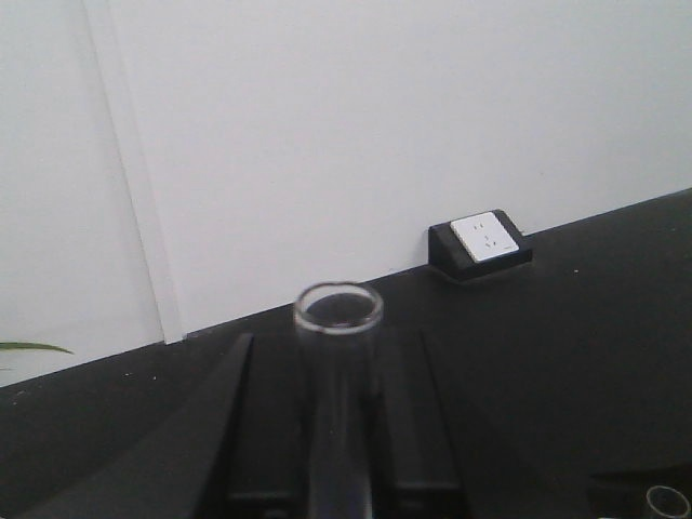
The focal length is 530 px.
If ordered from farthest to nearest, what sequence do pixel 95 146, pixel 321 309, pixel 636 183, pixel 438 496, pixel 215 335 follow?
pixel 636 183 > pixel 215 335 > pixel 95 146 > pixel 321 309 > pixel 438 496

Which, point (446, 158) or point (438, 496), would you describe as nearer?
point (438, 496)

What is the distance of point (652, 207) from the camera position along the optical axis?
3.470ft

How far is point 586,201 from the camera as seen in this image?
40.51 inches

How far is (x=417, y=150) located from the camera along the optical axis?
0.834 meters

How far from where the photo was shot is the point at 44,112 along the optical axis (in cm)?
60.7

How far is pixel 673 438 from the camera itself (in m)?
0.514

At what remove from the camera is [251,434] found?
89 mm

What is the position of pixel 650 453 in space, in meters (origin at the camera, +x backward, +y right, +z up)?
(-0.499, 0.294, -0.201)

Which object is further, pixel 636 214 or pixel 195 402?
pixel 636 214

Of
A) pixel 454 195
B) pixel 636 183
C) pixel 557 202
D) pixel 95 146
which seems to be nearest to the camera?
pixel 95 146

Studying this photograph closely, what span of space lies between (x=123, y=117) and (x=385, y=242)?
0.429m

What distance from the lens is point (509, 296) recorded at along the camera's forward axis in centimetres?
78.8

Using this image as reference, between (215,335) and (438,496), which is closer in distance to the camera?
(438,496)

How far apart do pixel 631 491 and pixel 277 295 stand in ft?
1.656

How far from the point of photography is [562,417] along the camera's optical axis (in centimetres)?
55.1

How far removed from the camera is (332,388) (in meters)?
0.095

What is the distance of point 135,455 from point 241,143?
2.173 feet

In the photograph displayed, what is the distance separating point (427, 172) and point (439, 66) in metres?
0.161

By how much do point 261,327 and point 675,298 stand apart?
0.578 metres

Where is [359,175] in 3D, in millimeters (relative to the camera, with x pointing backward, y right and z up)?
(-805, 38, 93)

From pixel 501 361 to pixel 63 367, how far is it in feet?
1.838

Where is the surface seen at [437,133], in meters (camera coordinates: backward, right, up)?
(-0.840, 0.162, 0.163)
